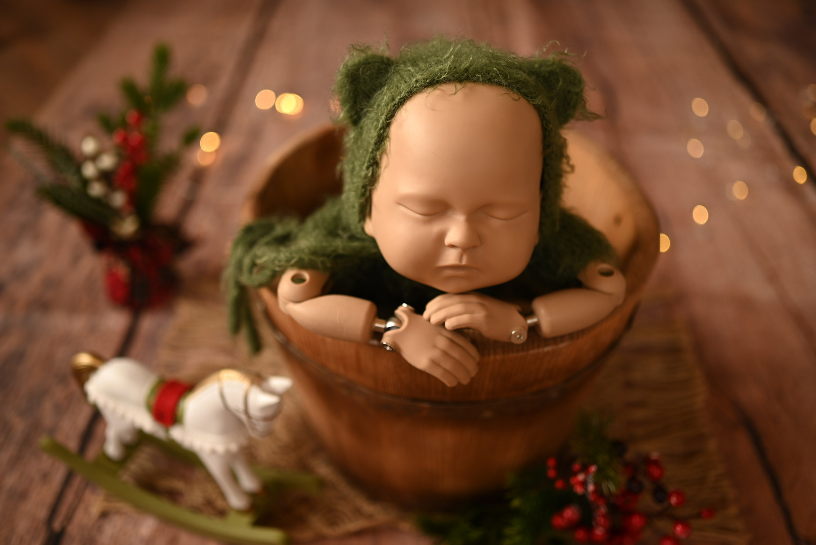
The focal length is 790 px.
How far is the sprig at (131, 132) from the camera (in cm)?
68.0
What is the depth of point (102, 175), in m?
0.636
